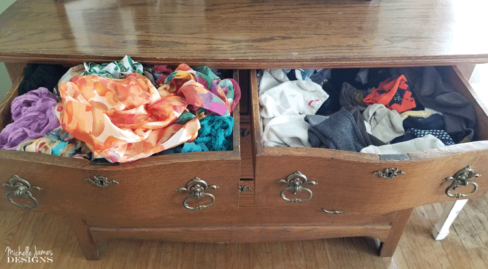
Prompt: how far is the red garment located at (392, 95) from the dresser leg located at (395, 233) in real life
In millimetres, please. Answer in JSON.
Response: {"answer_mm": 360}

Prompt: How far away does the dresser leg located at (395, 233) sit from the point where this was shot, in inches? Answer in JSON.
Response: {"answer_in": 56.7}

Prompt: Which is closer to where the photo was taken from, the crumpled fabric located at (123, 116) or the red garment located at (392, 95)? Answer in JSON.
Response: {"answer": "crumpled fabric"}

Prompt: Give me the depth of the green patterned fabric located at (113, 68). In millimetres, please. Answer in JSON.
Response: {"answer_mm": 1247}

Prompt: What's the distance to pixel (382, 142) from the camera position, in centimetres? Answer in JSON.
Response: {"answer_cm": 134.1}

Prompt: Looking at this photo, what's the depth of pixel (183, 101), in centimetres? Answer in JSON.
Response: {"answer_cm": 120.9}

